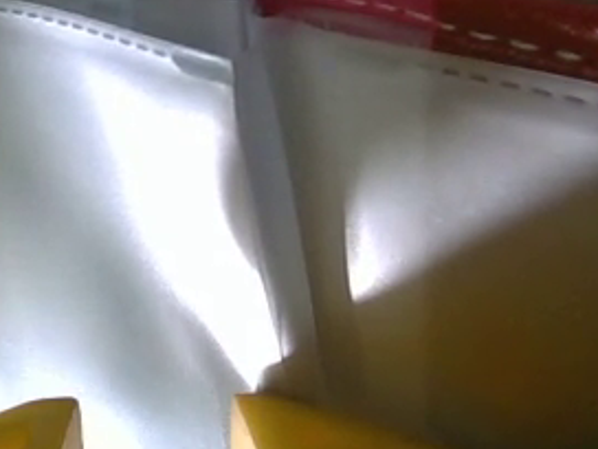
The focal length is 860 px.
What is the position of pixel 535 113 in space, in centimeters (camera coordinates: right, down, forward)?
(1.7, -0.8, 6.4)

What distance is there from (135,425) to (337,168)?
0.181ft

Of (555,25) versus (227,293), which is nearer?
(555,25)

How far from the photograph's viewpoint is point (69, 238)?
10.3 cm

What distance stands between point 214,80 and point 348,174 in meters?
0.015

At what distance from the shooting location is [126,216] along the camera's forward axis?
0.095 meters

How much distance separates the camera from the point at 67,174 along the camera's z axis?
97mm

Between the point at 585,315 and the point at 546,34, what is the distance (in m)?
0.022

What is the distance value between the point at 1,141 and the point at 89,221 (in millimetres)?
15

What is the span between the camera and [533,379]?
7.6 centimetres

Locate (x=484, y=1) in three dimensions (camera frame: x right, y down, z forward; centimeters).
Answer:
(1.3, -1.6, 6.2)

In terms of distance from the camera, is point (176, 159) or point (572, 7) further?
point (176, 159)

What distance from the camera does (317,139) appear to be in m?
0.080

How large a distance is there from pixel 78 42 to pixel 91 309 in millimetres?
38

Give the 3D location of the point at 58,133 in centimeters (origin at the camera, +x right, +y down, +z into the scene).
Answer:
(-2.7, -1.0, 9.3)

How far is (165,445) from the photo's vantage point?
11.6cm

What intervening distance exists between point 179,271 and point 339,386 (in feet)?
0.068

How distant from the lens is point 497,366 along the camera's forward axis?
0.078 meters

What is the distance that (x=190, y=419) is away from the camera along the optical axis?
10.9 centimetres

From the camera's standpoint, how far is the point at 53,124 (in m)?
0.093

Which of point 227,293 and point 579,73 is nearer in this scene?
point 579,73
